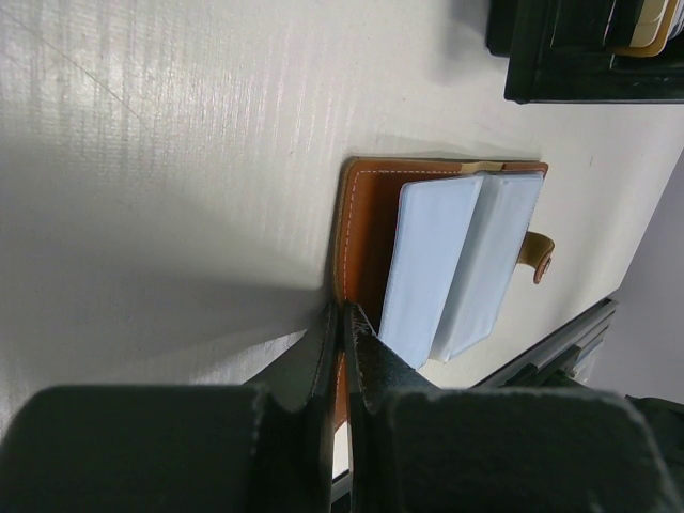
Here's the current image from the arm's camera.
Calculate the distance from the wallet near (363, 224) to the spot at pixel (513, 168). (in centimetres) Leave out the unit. 10.7
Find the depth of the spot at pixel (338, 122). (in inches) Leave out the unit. 4.6
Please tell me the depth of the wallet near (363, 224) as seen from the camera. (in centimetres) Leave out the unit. 13.8
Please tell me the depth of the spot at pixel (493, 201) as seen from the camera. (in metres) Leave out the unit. 0.177
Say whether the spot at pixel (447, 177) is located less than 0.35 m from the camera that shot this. Yes.
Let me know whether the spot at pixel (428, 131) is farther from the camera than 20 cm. No.
